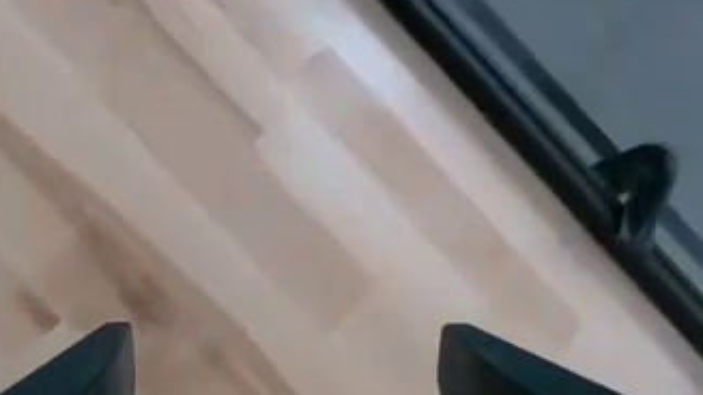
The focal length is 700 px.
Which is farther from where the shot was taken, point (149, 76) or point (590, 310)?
point (590, 310)

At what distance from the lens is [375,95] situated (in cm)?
41.7

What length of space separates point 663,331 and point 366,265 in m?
0.210

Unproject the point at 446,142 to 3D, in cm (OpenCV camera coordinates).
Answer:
(5.4, -3.2, 43.1)

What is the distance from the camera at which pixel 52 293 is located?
0.289 m

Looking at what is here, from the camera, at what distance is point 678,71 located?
2.179m

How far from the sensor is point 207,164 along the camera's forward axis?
34.8 centimetres

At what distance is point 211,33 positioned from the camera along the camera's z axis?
1.235 ft

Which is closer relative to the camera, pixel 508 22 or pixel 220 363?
pixel 220 363

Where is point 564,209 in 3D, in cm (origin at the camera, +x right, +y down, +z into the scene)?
(12.9, 0.8, 45.9)

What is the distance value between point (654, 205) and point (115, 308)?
1.059 feet

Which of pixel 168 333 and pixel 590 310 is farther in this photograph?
pixel 590 310

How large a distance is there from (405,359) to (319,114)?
0.140 metres

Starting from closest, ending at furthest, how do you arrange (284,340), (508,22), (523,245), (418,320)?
1. (284,340)
2. (418,320)
3. (523,245)
4. (508,22)

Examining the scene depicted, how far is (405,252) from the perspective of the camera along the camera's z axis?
38.9 centimetres

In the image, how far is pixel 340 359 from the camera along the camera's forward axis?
1.143 feet

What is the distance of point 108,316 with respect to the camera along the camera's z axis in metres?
0.298

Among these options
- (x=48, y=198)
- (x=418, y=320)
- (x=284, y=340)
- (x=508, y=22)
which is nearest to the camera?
(x=48, y=198)

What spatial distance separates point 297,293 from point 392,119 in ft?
0.410

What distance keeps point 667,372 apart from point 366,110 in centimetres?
24.4

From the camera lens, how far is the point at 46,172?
1.004 ft

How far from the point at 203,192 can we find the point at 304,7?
0.137 m

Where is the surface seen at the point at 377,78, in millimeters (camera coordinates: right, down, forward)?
(13, -70, 422)
